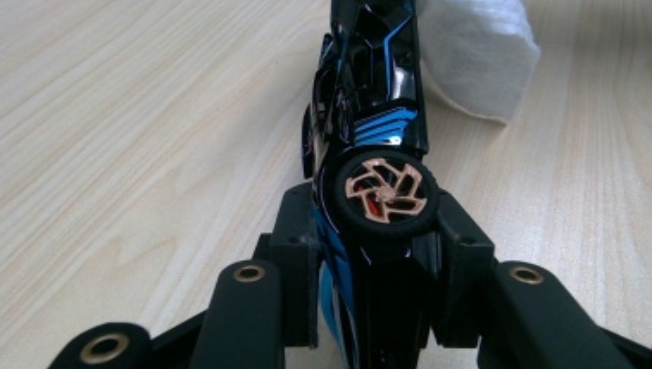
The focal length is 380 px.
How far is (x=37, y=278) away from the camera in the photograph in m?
0.14

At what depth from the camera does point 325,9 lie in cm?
24.1

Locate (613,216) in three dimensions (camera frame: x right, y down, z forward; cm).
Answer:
(11.1, 1.2, 14.2)

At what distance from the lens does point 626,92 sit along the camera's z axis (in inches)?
7.09

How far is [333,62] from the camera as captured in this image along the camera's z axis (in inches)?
3.84

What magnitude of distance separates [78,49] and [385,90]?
9.17 inches

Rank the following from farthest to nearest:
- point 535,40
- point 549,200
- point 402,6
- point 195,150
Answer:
point 535,40 → point 195,150 → point 549,200 → point 402,6

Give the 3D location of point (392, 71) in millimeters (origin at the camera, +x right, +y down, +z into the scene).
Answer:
(16, -27, 89)

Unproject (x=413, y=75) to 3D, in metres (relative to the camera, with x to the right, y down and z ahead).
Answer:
(0.021, -0.026, 0.089)

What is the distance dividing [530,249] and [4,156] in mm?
242

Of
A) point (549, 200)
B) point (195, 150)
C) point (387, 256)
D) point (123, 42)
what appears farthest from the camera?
point (123, 42)

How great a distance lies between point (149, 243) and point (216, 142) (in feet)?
0.18

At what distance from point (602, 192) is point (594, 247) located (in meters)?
0.03

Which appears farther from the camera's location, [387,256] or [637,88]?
[637,88]

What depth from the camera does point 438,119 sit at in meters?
0.18

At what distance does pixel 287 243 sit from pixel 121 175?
135 mm

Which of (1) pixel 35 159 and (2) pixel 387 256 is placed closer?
(2) pixel 387 256

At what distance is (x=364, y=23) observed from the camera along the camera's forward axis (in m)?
0.09

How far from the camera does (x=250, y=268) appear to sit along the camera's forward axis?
2.75 inches

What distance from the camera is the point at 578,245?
13.6cm

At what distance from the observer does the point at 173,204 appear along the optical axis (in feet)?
0.53

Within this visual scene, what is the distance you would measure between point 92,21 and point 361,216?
0.27m

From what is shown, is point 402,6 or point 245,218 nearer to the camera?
point 402,6
